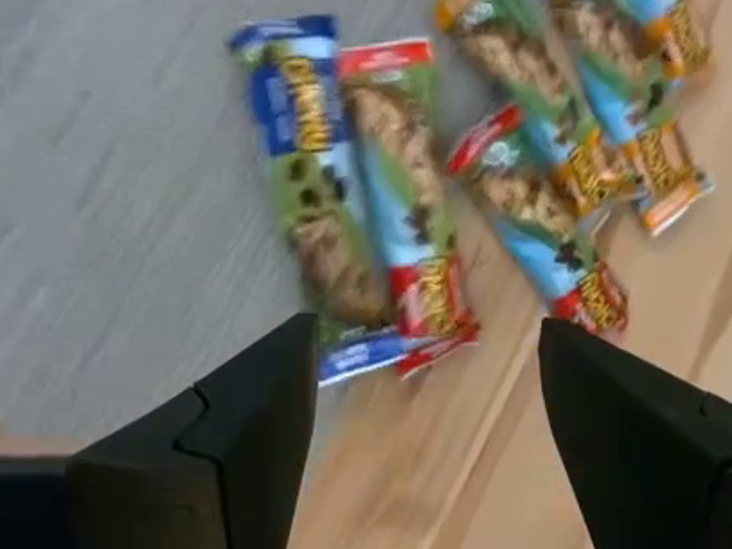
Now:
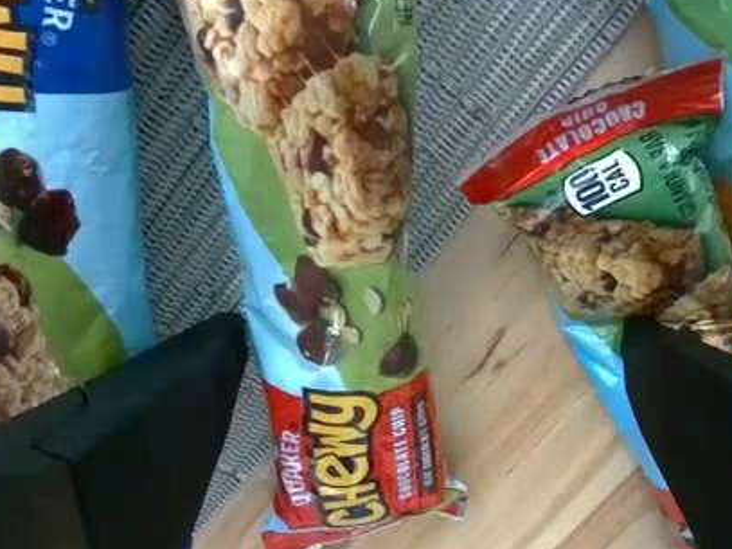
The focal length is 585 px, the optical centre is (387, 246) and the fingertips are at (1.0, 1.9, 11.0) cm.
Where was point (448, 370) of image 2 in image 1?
[466, 261]
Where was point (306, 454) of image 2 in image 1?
[420, 294]
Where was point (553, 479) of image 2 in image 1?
[515, 323]
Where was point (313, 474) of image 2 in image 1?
[424, 305]
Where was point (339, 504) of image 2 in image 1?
[436, 318]
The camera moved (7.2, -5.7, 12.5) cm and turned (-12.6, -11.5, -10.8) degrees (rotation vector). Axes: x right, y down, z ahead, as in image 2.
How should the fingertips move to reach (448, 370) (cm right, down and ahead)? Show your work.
In image 1: (466, 261)
Lens distortion: small
Without the rotation = (466, 261) rotated by (12.6, 11.5, 10.8) degrees = (601, 156)
Shift in y = 156 − 370 = -214 px
Pixels from centre = 156 − 246 = -90 px
Depth = (focal length × move down − pixels from centre × move ahead) / shift = (585 × (-5.7) − (-90) × 12.5) / (-214) = (-3334.5 − (-1125)) / (-214) = -2209.5 / (-214) = 10.3 cm
Right of the camera = (x − centre x) × depth / focal length = (448 − 387) × 10.3 / 585 = 1.1 cm
Down from the camera = (y − centre y) × depth / focal length = (370 − 246) × 10.3 / 585 = 2.2 cm
From the fingertips = (right, down, depth) − fingertips = (1.1, 2.2, 10.3) − (1.0, 1.9, 11.0) = (0.1, 0.3, -0.7) cm
If I closed now, would that point be between the fingertips? yes
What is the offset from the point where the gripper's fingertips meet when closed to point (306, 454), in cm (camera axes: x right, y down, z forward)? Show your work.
In image 1: (420, 294)
Lens distortion: small
Without the rotation = (420, 294) rotated by (12.6, 11.5, 10.8) degrees = (543, 182)
Shift in y = 182 − 454 = -272 px
Pixels from centre = 182 − 246 = -64 px
Depth = (focal length × move down − pixels from centre × move ahead) / shift = (585 × (-5.7) − (-64) × 12.5) / (-272) = (-3334.5 − (-800)) / (-272) = -2534.5 / (-272) = 9.3 cm
Right of the camera = (x − centre x) × depth / focal length = (306 − 387) × 9.3 / 585 = -1.3 cm
Down from the camera = (y − centre y) × depth / focal length = (454 − 246) × 9.3 / 585 = 3.3 cm
From the fingertips = (right, down, depth) − fingertips = (-1.3, 3.3, 9.3) − (1.0, 1.9, 11.0) = (-2.3, 1.4, -1.7) cm
If I closed now, would that point be between the fingertips? maybe
